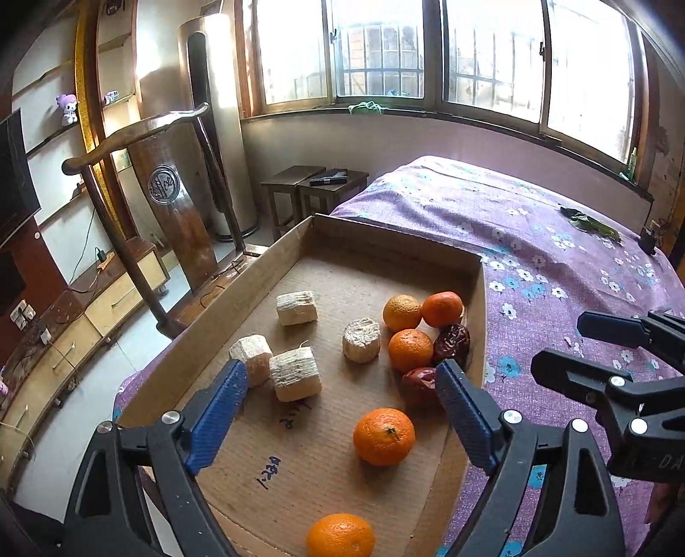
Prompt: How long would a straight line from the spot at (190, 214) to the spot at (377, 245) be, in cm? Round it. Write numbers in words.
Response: Fifty-eight centimetres

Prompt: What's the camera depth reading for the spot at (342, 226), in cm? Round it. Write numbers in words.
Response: Thirty centimetres

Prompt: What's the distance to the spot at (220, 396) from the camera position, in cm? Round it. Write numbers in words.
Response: Eight centimetres

